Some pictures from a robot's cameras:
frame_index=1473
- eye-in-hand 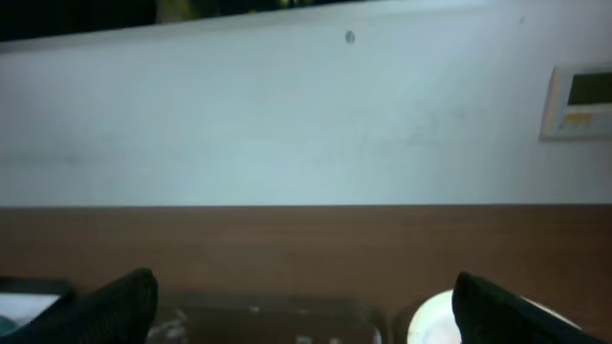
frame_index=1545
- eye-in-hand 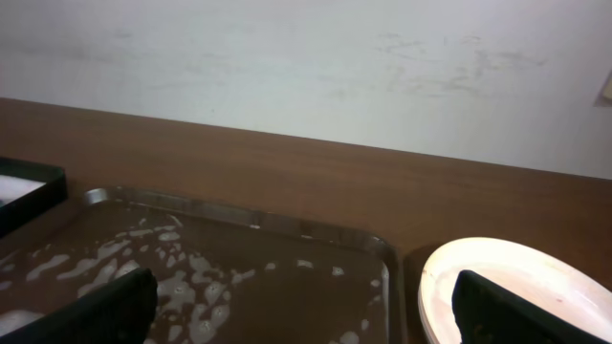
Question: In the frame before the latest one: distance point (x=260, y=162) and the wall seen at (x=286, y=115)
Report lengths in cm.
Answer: 12.2 centimeters.

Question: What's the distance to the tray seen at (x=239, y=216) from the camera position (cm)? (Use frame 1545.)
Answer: 39.5 centimeters.

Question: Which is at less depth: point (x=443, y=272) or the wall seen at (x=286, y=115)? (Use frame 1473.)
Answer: Point (x=443, y=272).

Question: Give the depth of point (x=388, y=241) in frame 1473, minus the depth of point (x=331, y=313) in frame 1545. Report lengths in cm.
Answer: 26.5 centimeters.

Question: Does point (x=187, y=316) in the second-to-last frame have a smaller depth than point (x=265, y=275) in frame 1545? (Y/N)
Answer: N.

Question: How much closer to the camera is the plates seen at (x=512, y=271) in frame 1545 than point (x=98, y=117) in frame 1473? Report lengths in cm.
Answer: 38.3 centimeters.

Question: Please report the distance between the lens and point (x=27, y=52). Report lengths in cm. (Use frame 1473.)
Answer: 66.7 centimeters.

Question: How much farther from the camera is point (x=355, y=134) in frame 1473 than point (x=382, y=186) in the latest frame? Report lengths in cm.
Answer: 13.3 centimeters.

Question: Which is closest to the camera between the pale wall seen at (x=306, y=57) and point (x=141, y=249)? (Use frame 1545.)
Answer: Point (x=141, y=249).

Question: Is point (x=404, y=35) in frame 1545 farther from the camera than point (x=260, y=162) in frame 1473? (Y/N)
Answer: N.

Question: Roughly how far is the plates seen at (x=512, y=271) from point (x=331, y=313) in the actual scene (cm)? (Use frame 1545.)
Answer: 19.3 centimeters.

